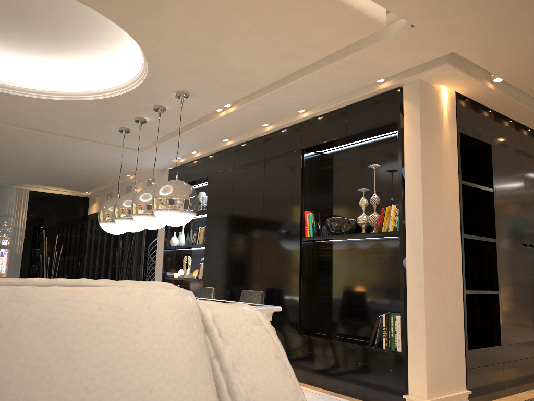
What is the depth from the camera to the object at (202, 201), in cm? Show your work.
Edge pixels: (202, 191), (202, 210)
Actual size parallel to the image plane ≈ 27.1 cm
Size in pixels = 210 - 191 = 19 px
Focal length ≈ 460 px
Distance = focal length × actual size / size in pixels = 460 × 27.1 / 19 = 656.1 cm
